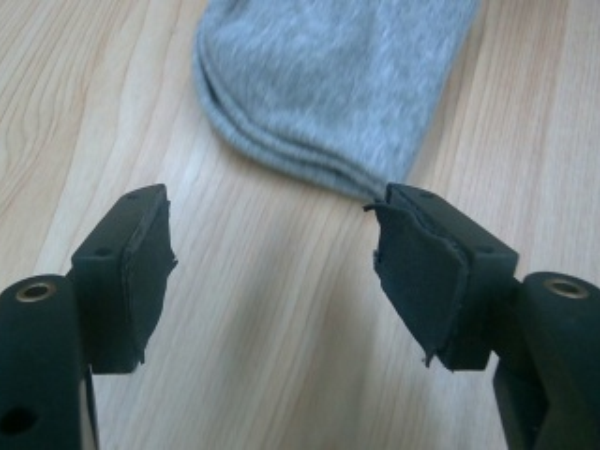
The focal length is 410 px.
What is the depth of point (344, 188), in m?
0.136
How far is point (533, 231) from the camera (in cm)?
12.6
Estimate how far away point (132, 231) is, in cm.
8.2
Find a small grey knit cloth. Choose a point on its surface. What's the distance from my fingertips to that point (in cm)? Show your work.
Where the fingertips would meet: at (285, 232), depth ≈ 11.2 cm
Small grey knit cloth: at (323, 70), depth ≈ 13.4 cm
Ahead = object depth - fingertip depth = 13.4 - 11.2 = 2.2 cm
Right of the fingertips ≈ 1.4 cm
Down from the fingertips ≈ -5.3 cm
Distance = √(ahead² + right² + down²) = √(2.2² + 1.4² + (-5.3)²) = 5.9 cm
